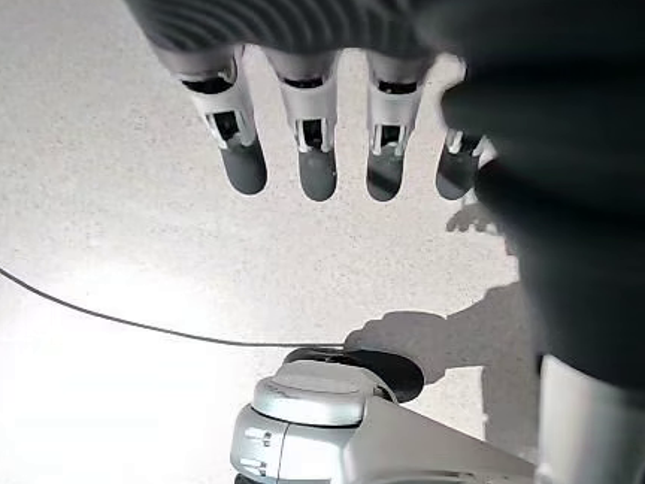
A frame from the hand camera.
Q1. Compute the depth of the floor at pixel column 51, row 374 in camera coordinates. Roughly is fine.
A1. The floor at pixel column 51, row 374 lies at roughly 62 centimetres from the camera.

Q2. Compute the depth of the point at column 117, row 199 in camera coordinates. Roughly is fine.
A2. The point at column 117, row 199 lies at roughly 67 centimetres from the camera.

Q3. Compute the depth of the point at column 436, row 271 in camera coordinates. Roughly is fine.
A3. The point at column 436, row 271 lies at roughly 71 centimetres from the camera.

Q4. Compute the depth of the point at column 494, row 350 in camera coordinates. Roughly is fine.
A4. The point at column 494, row 350 lies at roughly 68 centimetres from the camera.

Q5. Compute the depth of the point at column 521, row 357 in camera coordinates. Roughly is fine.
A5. The point at column 521, row 357 lies at roughly 68 centimetres from the camera.

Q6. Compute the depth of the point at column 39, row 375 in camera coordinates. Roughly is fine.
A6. The point at column 39, row 375 lies at roughly 61 centimetres from the camera.

